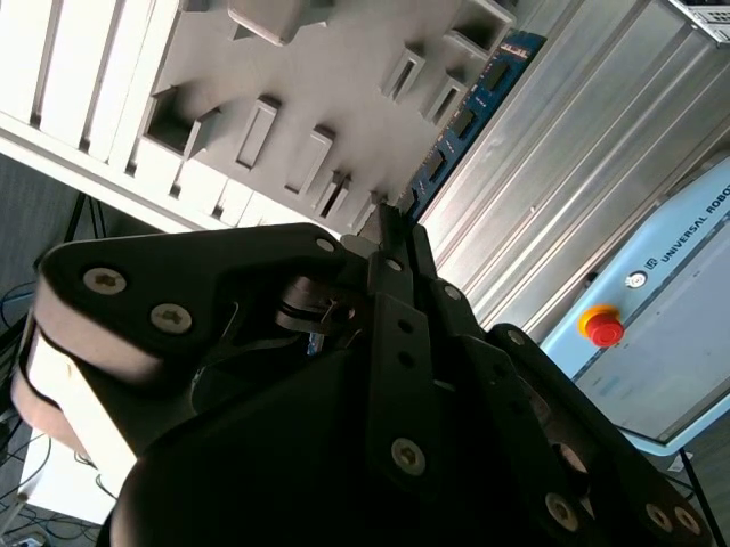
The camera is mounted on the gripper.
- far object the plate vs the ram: The plate
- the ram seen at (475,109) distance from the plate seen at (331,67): 21.7 cm
